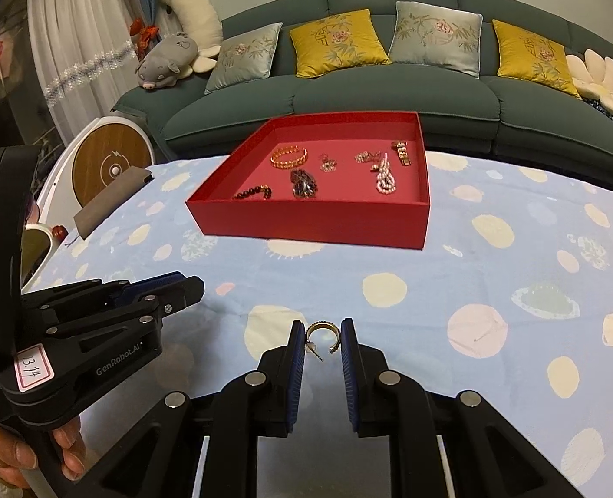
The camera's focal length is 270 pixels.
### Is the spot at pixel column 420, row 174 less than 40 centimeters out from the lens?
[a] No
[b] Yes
b

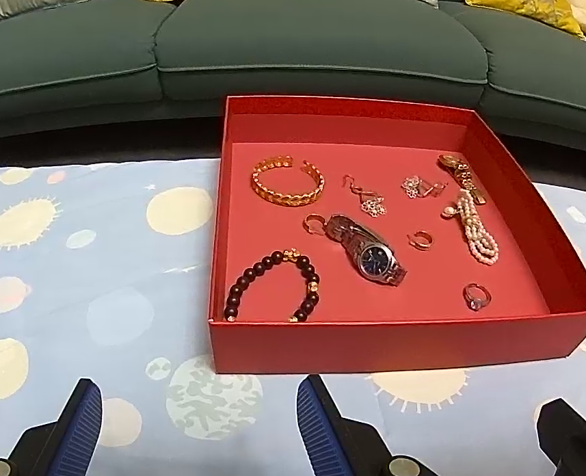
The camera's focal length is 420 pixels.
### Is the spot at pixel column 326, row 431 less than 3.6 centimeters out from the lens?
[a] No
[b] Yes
a

